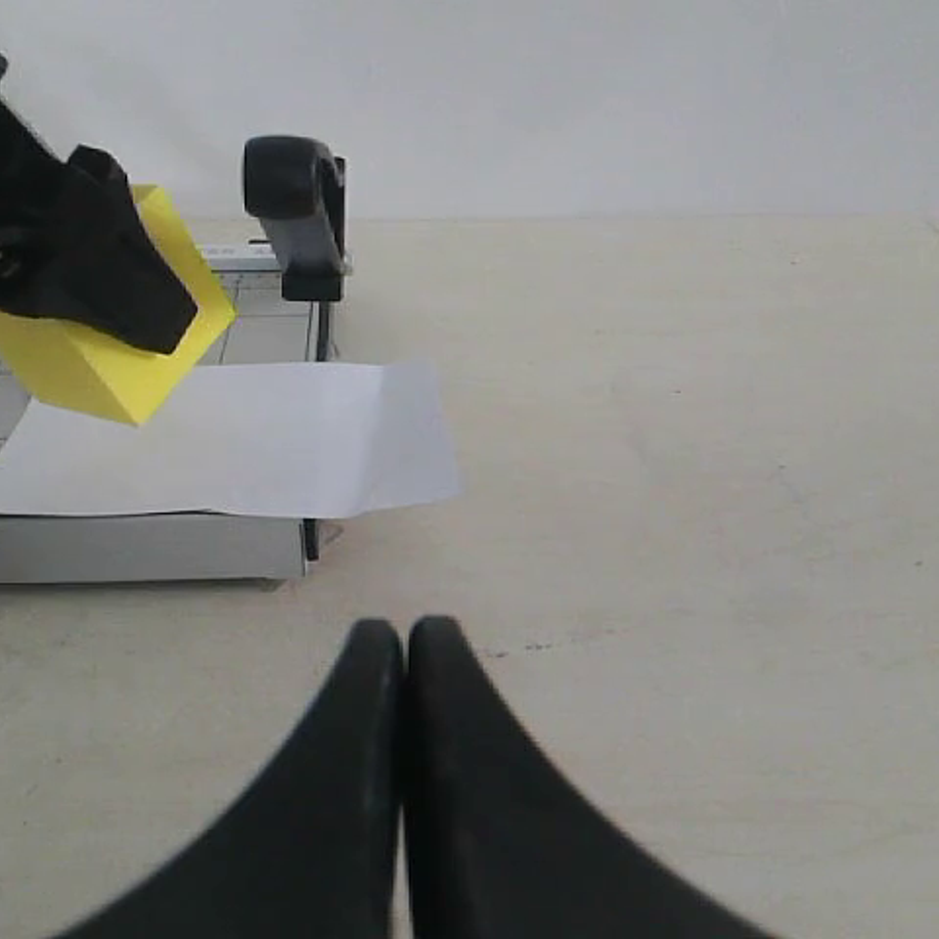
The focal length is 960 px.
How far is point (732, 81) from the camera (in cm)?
62.0
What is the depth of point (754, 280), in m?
0.594
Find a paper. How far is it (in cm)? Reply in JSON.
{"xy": [290, 439], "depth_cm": 39.7}
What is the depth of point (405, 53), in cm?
61.1
